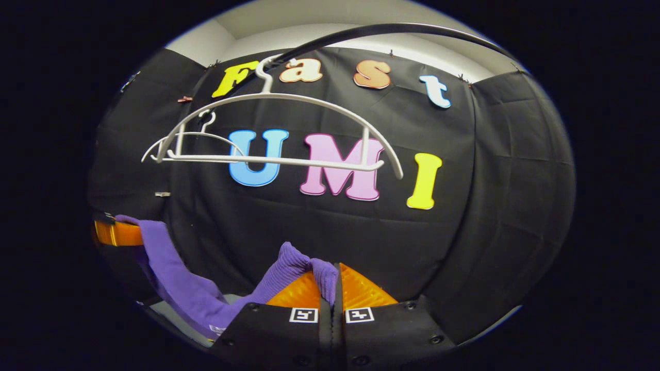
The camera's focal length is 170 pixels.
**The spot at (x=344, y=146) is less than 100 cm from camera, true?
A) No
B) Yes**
B

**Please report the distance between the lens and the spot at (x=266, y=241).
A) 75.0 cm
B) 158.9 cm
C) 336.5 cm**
A

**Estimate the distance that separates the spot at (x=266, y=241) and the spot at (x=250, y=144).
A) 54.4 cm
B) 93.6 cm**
A

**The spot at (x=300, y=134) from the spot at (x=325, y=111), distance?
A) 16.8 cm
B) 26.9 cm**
A

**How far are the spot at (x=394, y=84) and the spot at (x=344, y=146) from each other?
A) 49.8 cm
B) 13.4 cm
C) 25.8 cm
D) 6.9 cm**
A

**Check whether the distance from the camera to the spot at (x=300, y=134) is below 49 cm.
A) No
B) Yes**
A

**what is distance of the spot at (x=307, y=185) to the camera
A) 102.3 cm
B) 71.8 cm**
B

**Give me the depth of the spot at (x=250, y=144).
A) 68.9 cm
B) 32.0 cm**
A

